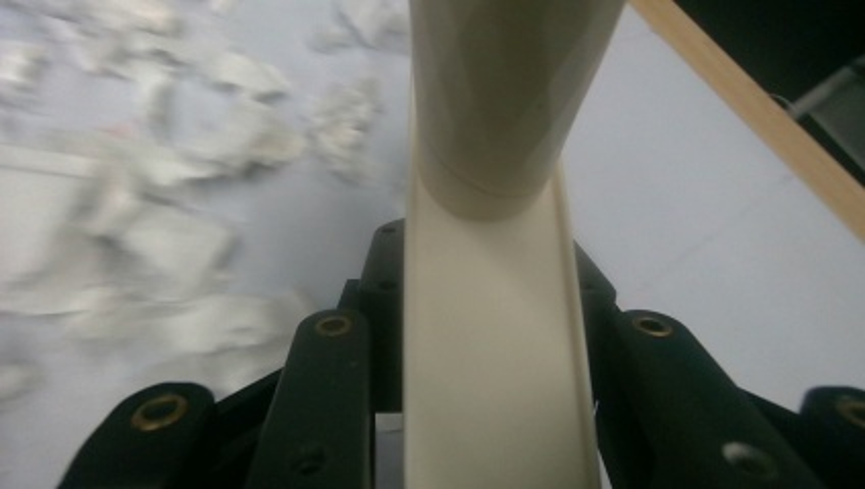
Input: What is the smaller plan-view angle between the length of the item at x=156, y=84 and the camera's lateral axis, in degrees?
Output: 80
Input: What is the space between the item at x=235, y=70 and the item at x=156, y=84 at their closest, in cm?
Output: 1.0
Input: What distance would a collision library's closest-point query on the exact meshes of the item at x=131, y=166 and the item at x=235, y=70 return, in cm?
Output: 3.5
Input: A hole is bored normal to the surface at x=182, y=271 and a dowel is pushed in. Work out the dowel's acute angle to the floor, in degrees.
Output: 89
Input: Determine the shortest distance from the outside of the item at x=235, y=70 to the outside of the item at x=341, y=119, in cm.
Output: 1.3
